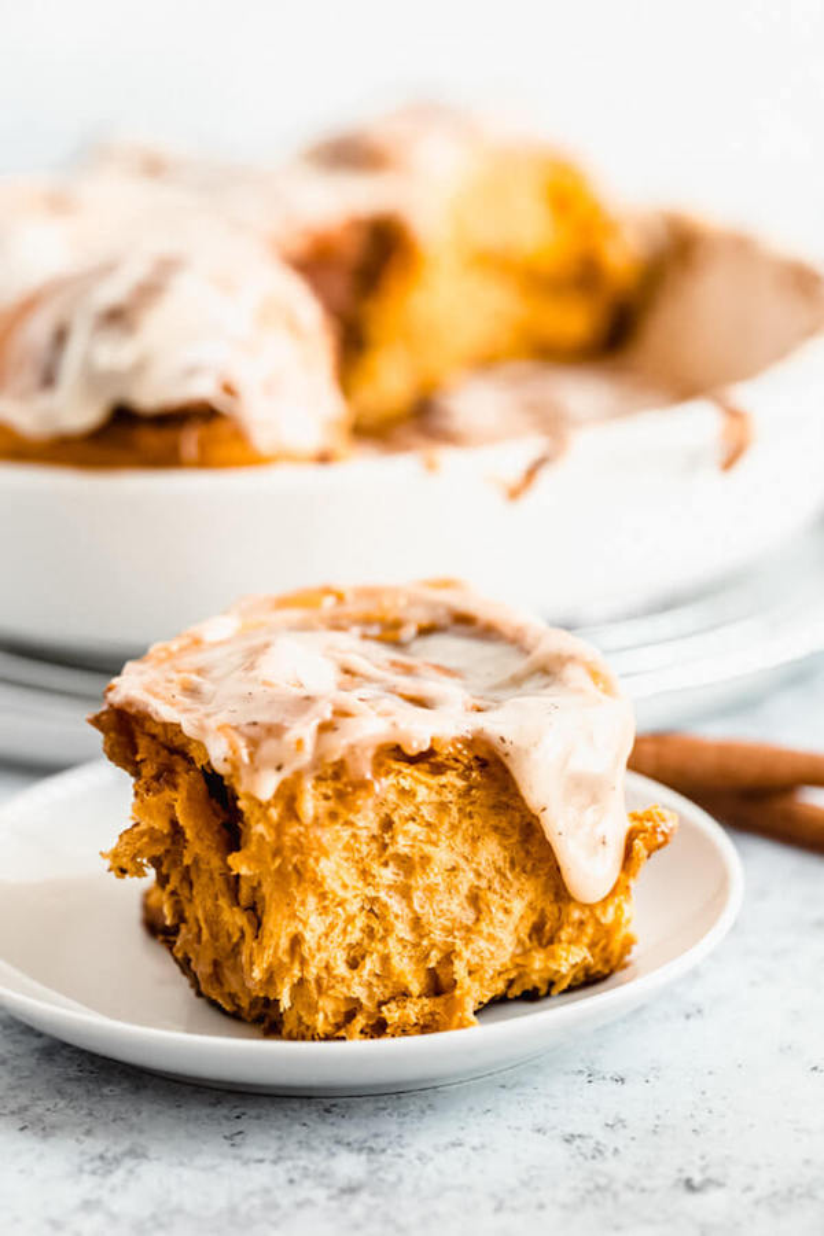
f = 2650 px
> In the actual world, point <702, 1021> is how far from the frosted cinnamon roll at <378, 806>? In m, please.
That's roughly 0.073 m.
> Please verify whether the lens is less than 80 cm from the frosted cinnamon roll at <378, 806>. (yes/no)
yes
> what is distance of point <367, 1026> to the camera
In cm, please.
It's about 42.4 cm away.
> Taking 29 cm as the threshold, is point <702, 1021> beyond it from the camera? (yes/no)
yes
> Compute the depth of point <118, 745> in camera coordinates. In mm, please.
Looks like 440 mm.
